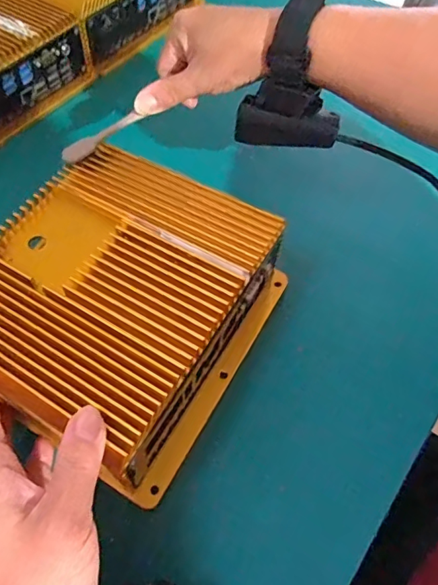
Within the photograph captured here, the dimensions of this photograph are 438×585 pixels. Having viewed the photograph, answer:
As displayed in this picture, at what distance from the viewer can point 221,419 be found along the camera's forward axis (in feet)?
1.096

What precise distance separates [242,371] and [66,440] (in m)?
0.161

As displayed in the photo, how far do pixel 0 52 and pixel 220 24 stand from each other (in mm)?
218

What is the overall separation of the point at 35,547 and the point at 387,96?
0.993ft

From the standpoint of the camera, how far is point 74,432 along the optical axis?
224 mm

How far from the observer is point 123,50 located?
1.691ft

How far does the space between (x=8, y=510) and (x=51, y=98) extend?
1.338ft

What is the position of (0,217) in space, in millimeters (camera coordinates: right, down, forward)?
(-277, -94, 582)

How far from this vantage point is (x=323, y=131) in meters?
0.337

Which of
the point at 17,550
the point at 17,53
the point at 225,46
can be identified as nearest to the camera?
the point at 17,550

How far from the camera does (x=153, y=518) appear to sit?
27.8 centimetres

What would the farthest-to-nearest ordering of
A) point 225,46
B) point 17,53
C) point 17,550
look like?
point 17,53 → point 225,46 → point 17,550

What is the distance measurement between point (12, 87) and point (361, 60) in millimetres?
320

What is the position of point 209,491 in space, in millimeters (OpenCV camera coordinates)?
(-8, 121, 304)

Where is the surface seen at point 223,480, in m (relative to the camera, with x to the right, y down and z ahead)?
(0.000, 0.117, 0.314)

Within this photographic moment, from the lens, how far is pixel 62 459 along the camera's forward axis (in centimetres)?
21.4

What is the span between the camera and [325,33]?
30.4 centimetres

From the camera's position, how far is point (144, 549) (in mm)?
264

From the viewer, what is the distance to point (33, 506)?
0.206 metres

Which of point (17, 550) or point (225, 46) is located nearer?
point (17, 550)

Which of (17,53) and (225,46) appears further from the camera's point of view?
(17,53)

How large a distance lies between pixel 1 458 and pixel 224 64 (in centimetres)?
28.0
